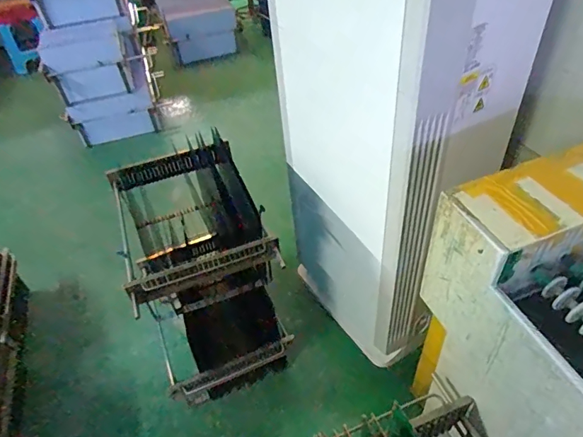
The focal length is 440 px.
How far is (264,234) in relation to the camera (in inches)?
48.20

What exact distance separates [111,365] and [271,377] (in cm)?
62.4

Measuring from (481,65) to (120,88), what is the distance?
227.7 cm

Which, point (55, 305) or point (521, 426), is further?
point (55, 305)

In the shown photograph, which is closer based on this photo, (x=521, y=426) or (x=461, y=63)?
(x=521, y=426)

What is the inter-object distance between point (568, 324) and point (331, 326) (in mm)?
1208

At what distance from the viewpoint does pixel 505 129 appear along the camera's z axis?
107.9cm

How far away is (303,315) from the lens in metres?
1.809

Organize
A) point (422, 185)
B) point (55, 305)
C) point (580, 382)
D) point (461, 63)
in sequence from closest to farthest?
point (580, 382) < point (461, 63) < point (422, 185) < point (55, 305)

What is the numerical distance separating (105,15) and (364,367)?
91.52 inches

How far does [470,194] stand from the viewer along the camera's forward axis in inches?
25.82

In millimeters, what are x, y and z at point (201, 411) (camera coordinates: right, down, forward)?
(-327, 706, 1597)

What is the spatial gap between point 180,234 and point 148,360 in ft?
1.639

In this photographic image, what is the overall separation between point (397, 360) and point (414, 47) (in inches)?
48.46

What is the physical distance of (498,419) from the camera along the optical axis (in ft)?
2.347

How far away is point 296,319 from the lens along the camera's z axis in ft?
5.945

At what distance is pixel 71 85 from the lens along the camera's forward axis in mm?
2513

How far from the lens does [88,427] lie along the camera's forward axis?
155.2 centimetres

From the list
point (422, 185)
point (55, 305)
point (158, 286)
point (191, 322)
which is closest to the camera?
point (422, 185)

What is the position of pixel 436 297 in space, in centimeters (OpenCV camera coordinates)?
(26.1, 14.2, 77.3)

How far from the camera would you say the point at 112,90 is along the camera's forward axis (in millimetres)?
2660

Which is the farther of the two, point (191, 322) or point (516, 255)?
point (191, 322)

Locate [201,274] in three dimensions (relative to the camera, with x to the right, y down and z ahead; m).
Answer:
(-0.244, 0.153, 1.206)
